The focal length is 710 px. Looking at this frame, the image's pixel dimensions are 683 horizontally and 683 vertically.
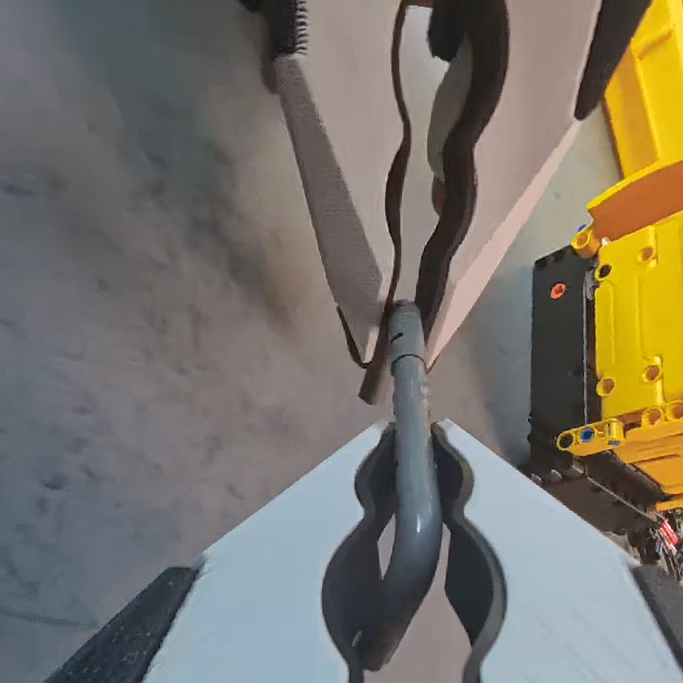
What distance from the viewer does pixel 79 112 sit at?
0.177 m

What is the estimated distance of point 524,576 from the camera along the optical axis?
8.6 centimetres

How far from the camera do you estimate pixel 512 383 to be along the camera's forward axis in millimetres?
264

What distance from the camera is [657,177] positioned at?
255mm

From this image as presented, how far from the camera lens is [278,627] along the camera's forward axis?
81 millimetres

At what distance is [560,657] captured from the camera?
0.238 ft

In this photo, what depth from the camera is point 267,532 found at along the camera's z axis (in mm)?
100

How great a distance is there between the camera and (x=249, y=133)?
213 millimetres
